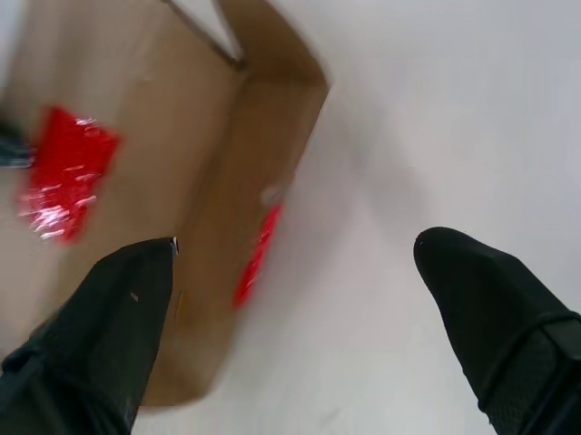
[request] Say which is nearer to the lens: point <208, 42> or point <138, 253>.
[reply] point <138, 253>
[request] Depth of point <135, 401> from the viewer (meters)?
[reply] about 0.070 m
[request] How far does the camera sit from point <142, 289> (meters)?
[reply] about 0.073 m
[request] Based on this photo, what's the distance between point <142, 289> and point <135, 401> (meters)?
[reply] about 0.022 m
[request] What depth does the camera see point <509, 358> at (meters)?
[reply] about 0.065 m
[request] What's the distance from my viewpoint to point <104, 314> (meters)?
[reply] about 0.061 m
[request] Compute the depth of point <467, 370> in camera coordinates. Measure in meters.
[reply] about 0.076 m
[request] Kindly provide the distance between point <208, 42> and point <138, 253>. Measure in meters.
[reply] about 0.127 m
